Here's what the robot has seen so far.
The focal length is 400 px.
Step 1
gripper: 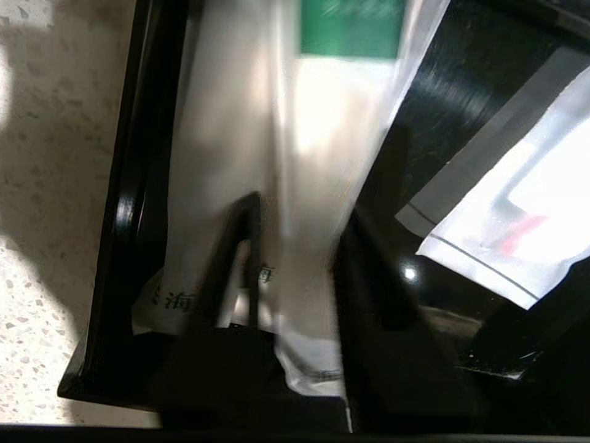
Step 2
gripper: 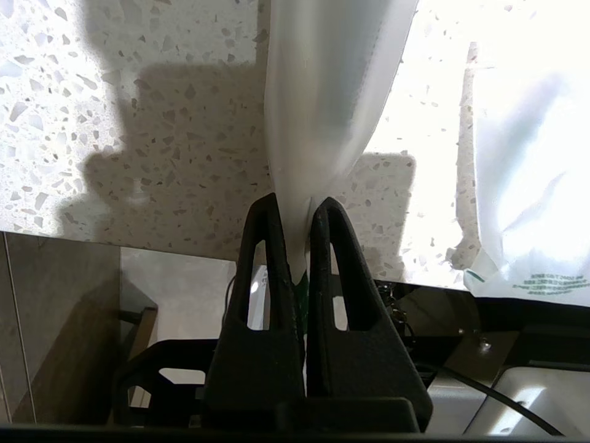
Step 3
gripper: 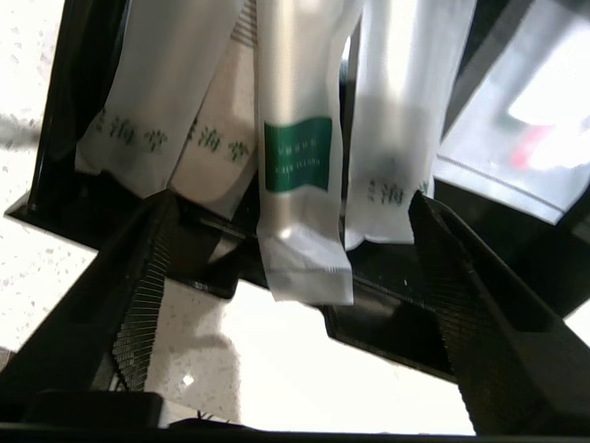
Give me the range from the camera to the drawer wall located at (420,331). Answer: 186 millimetres.
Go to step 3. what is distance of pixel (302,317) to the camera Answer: 226 millimetres.
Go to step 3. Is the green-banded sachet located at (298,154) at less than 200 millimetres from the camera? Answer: Yep.
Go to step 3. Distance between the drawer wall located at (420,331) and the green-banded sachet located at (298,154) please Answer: 101 millimetres.
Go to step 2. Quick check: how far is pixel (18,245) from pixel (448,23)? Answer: 600 millimetres.
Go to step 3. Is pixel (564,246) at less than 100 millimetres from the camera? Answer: Nope.
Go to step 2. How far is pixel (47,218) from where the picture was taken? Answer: 138 millimetres.
